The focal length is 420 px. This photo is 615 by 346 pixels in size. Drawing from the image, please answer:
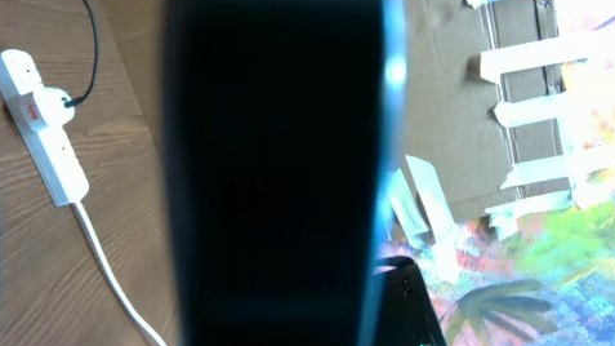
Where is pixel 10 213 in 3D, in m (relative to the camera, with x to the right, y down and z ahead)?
(-0.341, 0.047, 0.449)

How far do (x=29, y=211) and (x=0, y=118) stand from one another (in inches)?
4.63

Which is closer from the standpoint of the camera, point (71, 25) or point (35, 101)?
point (35, 101)

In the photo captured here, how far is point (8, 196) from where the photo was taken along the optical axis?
0.45 metres

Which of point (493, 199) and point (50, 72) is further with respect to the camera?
point (493, 199)

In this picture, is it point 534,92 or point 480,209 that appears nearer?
point 534,92

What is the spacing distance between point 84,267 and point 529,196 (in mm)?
910

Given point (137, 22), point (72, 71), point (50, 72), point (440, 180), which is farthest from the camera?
point (440, 180)

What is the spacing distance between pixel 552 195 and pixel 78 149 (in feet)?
3.18

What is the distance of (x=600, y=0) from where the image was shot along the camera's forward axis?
34.34 inches

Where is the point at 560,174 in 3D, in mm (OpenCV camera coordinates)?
(549, 5, 964)

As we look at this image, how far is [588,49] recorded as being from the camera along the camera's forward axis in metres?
0.90

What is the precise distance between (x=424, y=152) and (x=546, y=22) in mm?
341

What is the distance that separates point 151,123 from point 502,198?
0.81 metres

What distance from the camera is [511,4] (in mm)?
867

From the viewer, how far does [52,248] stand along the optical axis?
502 millimetres

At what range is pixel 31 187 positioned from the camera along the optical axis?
0.49 metres

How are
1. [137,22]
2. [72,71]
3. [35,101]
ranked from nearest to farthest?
1. [35,101]
2. [72,71]
3. [137,22]

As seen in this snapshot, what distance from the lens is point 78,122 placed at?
2.094 feet

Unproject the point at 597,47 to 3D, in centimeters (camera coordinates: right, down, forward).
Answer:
(57.8, -25.1, 89.5)

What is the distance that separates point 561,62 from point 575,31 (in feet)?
0.20

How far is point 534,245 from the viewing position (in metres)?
1.01

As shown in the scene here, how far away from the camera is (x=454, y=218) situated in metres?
0.99
